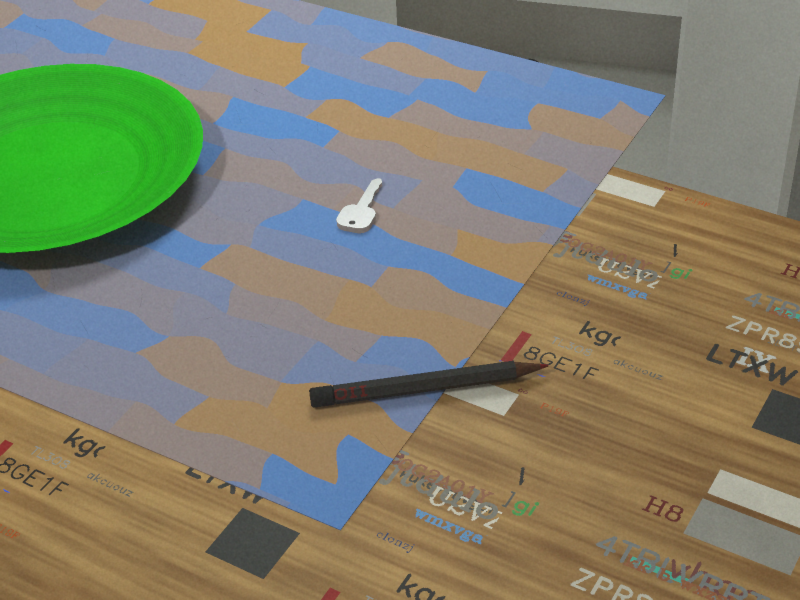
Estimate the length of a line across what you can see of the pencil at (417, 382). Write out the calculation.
Actual size ≈ 12.1 cm
Opposite edges: (310, 398), (547, 365)
Size in pixels = √((547 − 310)² + (398 − 365)²) = 239 px
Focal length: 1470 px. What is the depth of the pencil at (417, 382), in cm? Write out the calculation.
Depth = focal length × actual size ÷ size in pixels = 1470 × 12.1 ÷ 239 = 74.4 cm
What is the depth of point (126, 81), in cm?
93.2
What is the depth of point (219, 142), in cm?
90.9
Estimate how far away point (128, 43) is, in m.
1.002
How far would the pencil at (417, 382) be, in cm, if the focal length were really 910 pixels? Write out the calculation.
Depth = focal length × actual size ÷ size in pixels = 910 × 12.1 ÷ 239 = 46.1 cm
